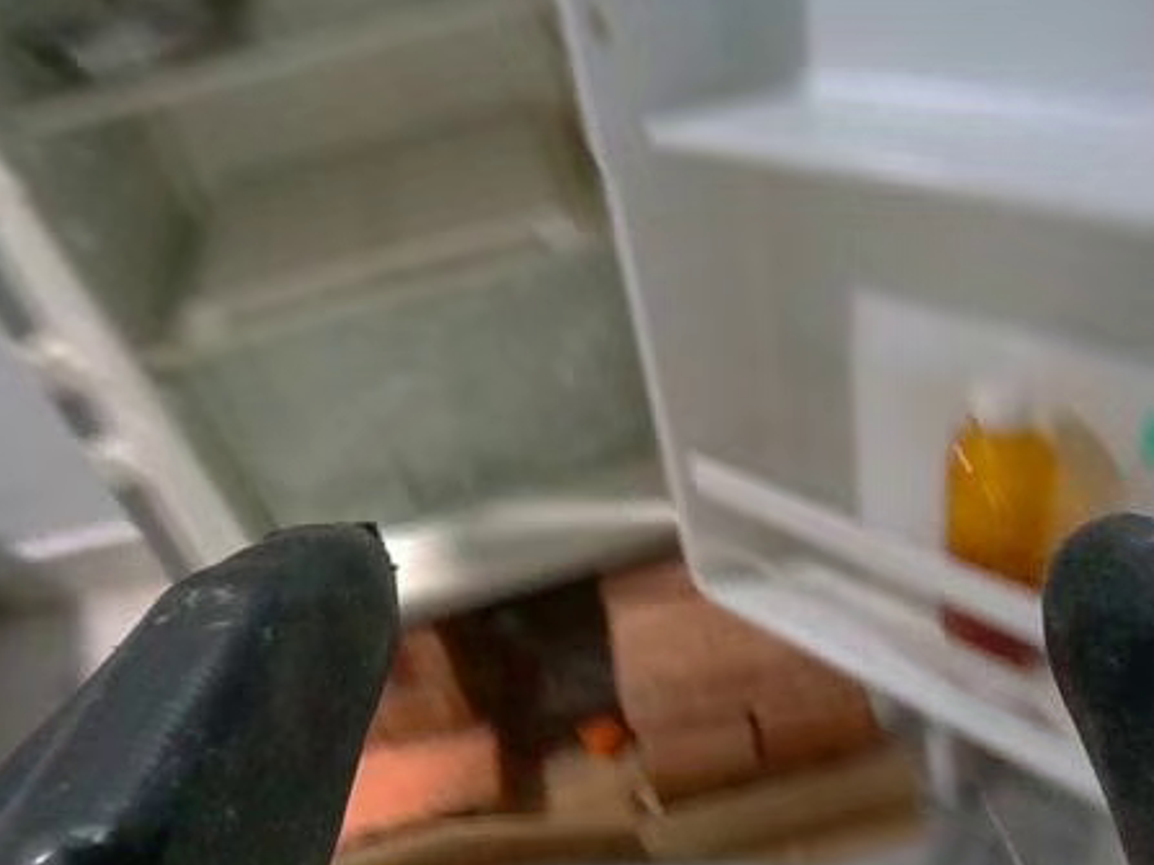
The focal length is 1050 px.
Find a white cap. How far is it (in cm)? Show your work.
Pixel: (1002, 404)
Edge pixels: (969, 404), (1033, 404)
Apparent size = 1033 - 969 = 64 px
Actual size: about 3.6 cm
Depth = focal length * actual size / apparent size = 1050 * 3.6 / 64 = 59.1 cm
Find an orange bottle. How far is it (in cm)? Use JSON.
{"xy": [1002, 458], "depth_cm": 54.7}
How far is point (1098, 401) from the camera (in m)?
0.51
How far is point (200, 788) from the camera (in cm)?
6.2
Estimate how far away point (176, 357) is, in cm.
77.3
